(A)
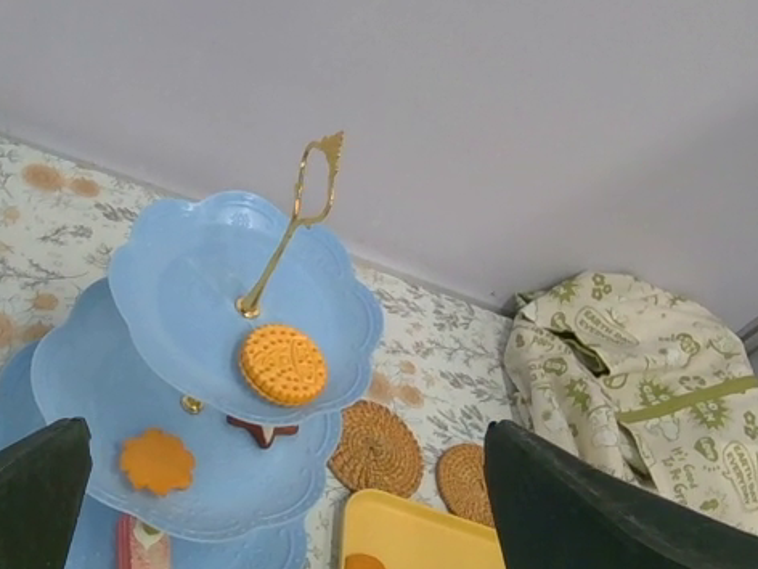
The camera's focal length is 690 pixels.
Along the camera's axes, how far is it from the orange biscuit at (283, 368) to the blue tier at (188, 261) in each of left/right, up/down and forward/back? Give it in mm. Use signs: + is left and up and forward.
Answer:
54, 59, 33
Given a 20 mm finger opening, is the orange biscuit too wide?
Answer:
yes
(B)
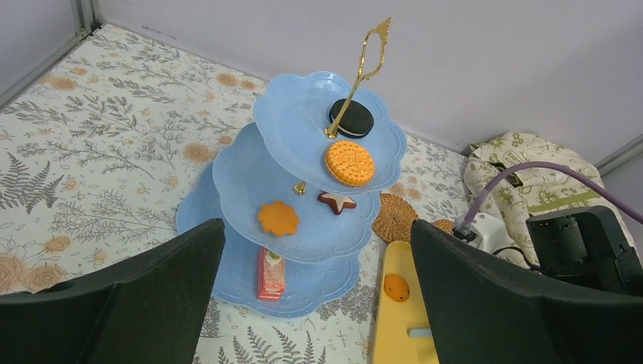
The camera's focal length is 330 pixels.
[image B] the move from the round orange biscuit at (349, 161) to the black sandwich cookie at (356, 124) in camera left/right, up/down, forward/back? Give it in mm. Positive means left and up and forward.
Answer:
-9, 39, 32
